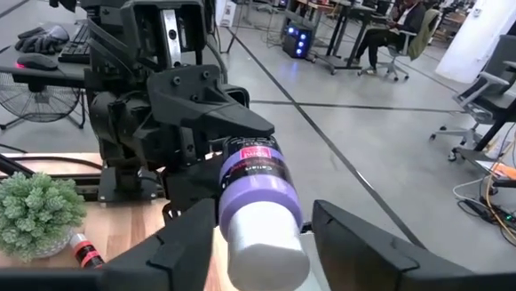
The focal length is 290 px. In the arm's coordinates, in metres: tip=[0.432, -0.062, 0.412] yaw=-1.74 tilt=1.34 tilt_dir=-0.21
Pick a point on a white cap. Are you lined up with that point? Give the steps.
White cap: at (263, 254)
Going straight down, the gripper lands at: (265, 210)
Offset right in the picture ≈ -0.003 m
Offset up in the picture ≈ -0.023 m
Picture right, in the arm's axes = (cos(yaw), sin(yaw)) = (cos(-1.74), sin(-1.74)) = (-0.168, -0.986)
Picture up, in the arm's axes = (-sin(yaw), cos(yaw)) = (0.986, -0.168)
Move = offset right * picture right + offset up * picture up = -0.003 * (-0.168, -0.986) + (-0.023) * (0.986, -0.168) = (-0.022, 0.007) m
Goal = tip + move = (0.432, -0.062) + (-0.022, 0.007) = (0.410, -0.055) m
Length of the move = sqrt((-0.022)^2 + 0.007^2) = 0.023 m
Lined up (within 0.02 m)? 0.023 >= 0.02, so no
